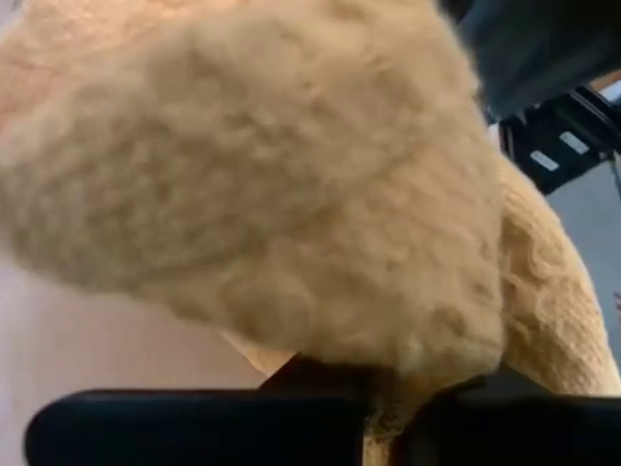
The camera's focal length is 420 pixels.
The spot at (586, 240) further away than the spot at (498, 45)? (yes/no) Answer: Yes.
What's the distance from my viewpoint to the spot at (532, 161) (millimetres)? Answer: 560 millimetres.
The spot at (604, 42): how much farther than the spot at (330, 363) (millimetres)? Answer: 40 millimetres.
Please report the distance between the lens and the spot at (274, 236). (in millimetres) Answer: 71 millimetres.
Between the spot at (532, 161) and the spot at (604, 42), what's the distance (millimetres)? Answer: 510 millimetres.
Camera-to-spot at (403, 245) range (millimetres)? Answer: 68 millimetres.
